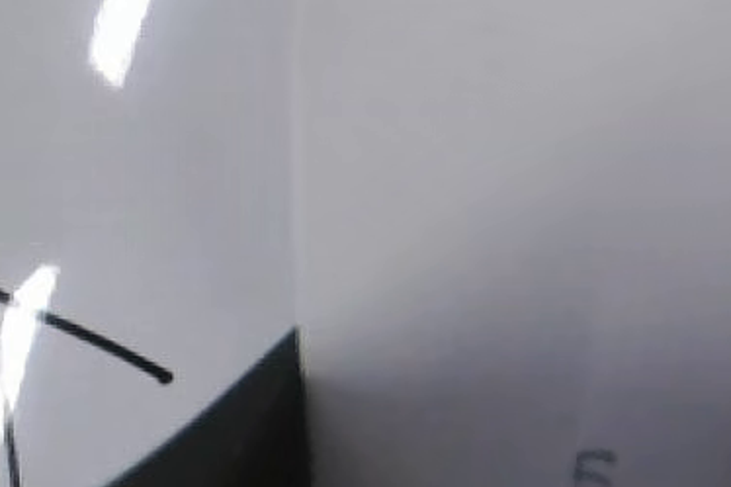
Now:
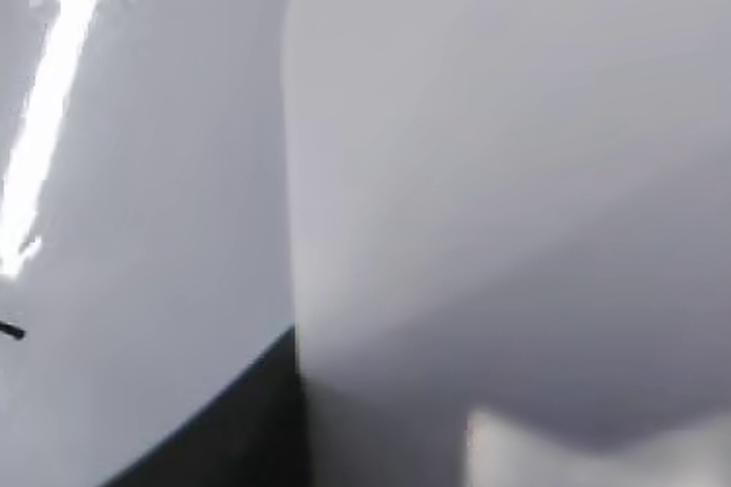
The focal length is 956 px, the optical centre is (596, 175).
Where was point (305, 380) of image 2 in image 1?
on the gripper
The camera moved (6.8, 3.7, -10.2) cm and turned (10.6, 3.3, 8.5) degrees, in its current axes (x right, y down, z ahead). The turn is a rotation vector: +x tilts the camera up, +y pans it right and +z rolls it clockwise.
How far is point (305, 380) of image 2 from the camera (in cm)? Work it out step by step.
Match in image 1: it moves with the camera, so can't triangulate
Depth: about 10.1 cm
